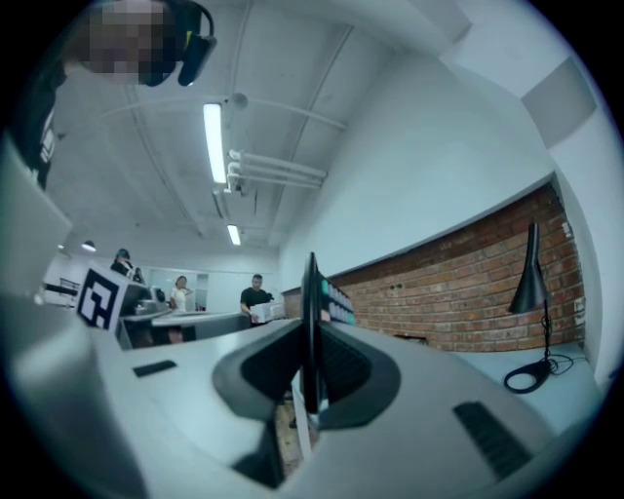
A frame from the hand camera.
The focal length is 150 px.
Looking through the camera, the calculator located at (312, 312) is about 10 centimeters away.
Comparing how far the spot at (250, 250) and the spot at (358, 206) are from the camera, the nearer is the spot at (358, 206).
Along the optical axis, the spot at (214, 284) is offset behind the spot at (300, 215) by 117 centimeters.
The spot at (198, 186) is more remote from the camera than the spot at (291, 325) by 230 centimeters.
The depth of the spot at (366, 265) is 122 centimeters.
